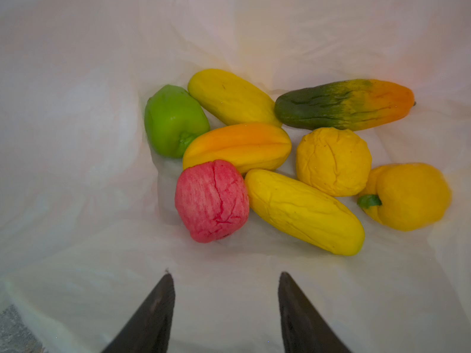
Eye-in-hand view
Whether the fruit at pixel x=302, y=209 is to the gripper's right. Yes
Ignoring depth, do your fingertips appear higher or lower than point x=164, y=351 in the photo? Higher
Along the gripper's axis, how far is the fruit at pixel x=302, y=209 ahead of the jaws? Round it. 8 cm
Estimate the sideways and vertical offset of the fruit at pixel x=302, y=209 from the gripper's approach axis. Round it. 7 cm right / 2 cm down
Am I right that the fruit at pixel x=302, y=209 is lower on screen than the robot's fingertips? No
